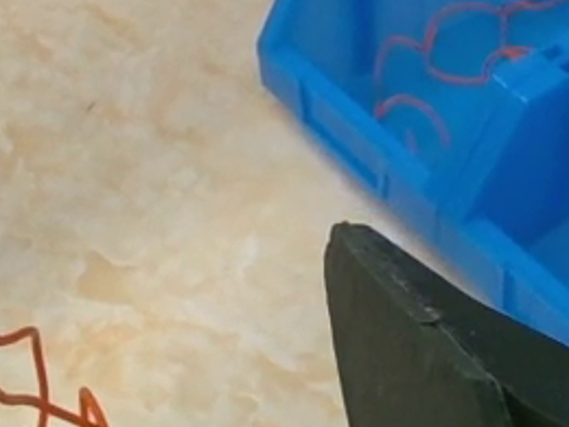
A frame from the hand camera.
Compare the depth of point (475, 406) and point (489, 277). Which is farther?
I'd go with point (489, 277).
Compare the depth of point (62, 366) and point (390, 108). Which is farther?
I'd go with point (390, 108).
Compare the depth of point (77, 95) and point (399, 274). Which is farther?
I'd go with point (77, 95).
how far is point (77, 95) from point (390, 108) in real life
Approximately 19.8 cm.
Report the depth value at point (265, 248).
About 51.2 cm from the camera.
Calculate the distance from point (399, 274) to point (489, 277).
33.3 cm or so.
